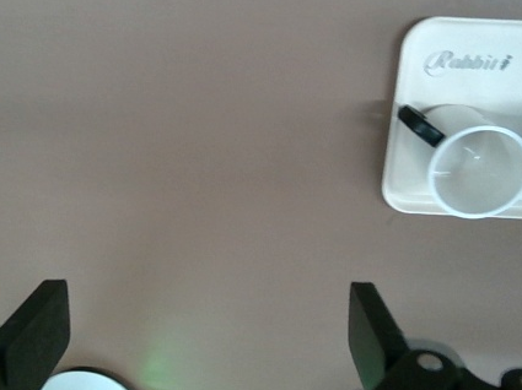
> How far must you still advance to be level with the cup located at (478, 172) (cm)? No need to be exact.
About 35 cm
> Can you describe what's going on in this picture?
A white tray with the word "Rabbit" on it sits at the upper right, and a white mug with a dark handle lies on it. Two dark gripper fingers reach in from the bottom of the view, and part of a white rounded object shows at the lower left. The rest of the greyish-beige surface is mostly empty, with a faint green glow near the bottom.
> Looking at this frame, should the TCP go left to align with the cup located at (478, 172)? Reply YES or NO.
NO
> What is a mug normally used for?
It is normally used for holding drinks such as coffee or tea.
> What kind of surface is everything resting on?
A plain, smooth greyish-beige surface.
